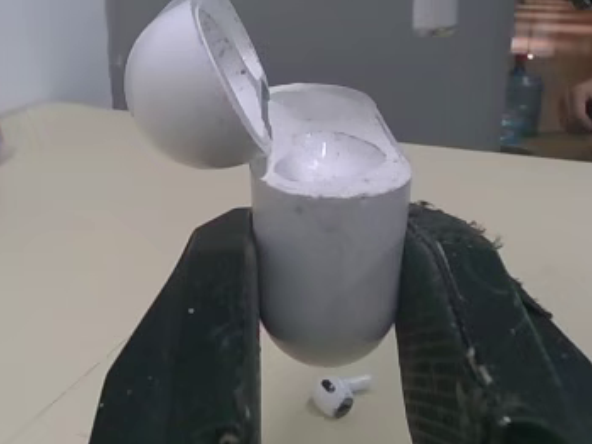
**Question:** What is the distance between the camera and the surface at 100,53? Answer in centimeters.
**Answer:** 86 cm

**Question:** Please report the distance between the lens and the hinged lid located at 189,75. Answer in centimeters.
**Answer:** 7 cm

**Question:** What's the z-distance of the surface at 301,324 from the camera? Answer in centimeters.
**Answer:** 8 cm

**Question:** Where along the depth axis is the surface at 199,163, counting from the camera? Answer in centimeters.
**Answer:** 8 cm

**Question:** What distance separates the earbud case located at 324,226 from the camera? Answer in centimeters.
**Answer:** 8 cm

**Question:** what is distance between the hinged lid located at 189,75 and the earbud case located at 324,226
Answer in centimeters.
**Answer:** 2 cm

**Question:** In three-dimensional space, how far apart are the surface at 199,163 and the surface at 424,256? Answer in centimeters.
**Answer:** 3 cm

